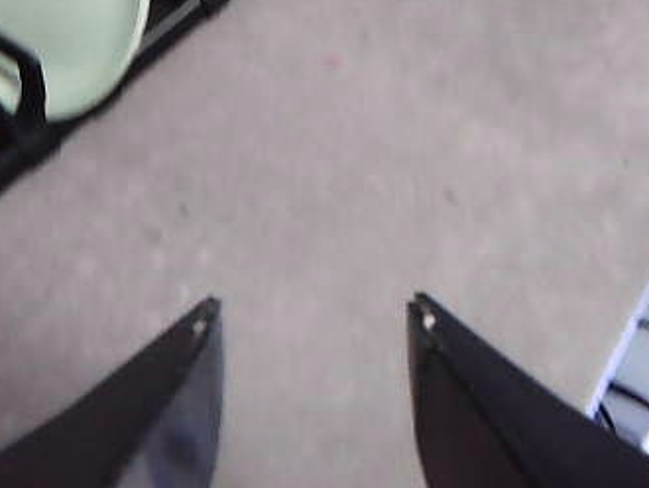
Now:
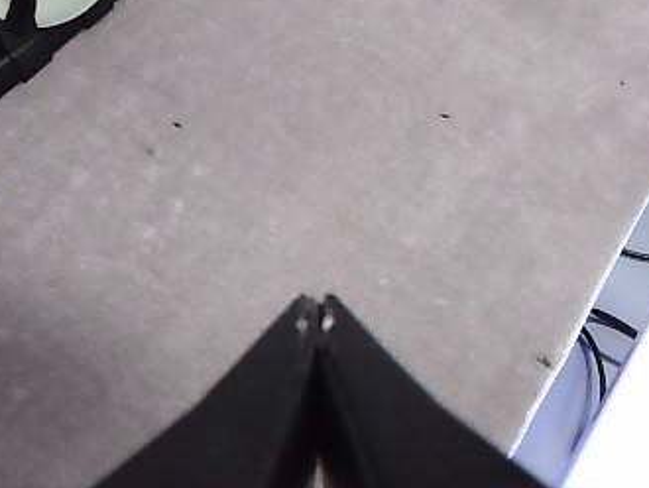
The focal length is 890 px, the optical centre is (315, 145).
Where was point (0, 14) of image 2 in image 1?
[11, 108]
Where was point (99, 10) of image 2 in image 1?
[107, 101]
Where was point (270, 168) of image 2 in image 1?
[276, 253]
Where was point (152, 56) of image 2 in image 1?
[159, 143]
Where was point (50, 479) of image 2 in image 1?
out of view
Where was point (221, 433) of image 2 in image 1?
on the gripper
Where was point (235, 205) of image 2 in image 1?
[241, 292]
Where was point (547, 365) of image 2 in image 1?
hidden
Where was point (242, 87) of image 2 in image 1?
[248, 173]
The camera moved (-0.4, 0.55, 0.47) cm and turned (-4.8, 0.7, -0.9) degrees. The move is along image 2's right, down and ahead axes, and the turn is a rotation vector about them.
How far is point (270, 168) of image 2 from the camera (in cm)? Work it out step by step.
Same point in image 1: (276, 253)
Lens distortion: small
With the camera's turn undone = (276, 253) rotated by (4.8, -0.7, 0.9) degrees = (264, 177)
Parallax in y = 177 - 168 = 9 px, too small to triangulate
Depth ≈ 51.9 cm
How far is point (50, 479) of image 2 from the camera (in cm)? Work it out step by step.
Same point in image 1: out of view, so can't triangulate
Depth ≈ 41.7 cm
